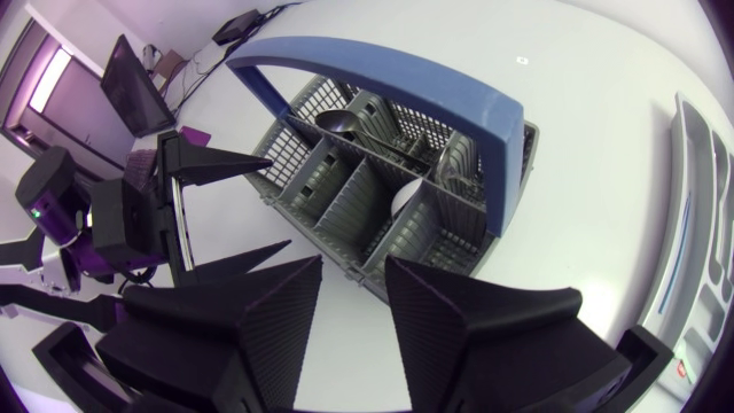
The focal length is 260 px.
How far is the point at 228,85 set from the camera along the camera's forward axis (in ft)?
2.047

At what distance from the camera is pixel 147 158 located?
67.6 cm

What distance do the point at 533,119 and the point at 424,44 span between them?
229mm

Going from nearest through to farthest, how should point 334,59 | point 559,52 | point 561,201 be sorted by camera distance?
point 334,59 < point 561,201 < point 559,52

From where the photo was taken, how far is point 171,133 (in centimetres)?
17.3

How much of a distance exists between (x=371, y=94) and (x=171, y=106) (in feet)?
3.355

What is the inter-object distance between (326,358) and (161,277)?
0.438 metres

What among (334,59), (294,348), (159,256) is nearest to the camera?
(294,348)

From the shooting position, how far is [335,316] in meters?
0.269

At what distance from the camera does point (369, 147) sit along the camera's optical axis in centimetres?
23.1

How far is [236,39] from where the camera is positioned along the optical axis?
2.601 feet

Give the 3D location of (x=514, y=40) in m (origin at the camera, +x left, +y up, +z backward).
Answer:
(-0.258, 0.249, -0.314)

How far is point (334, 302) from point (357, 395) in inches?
4.47

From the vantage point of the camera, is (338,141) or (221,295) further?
(338,141)

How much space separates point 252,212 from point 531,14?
0.618 m

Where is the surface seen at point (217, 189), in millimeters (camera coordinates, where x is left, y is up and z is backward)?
(265, 7, -447)

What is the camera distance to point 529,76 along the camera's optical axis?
11.11 inches

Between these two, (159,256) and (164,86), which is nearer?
(159,256)

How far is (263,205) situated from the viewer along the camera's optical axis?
378 mm

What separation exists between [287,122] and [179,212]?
5.45 inches

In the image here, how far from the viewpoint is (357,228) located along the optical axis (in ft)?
0.721

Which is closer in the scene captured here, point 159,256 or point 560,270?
point 159,256

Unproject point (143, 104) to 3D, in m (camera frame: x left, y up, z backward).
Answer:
(0.762, 0.317, -0.664)
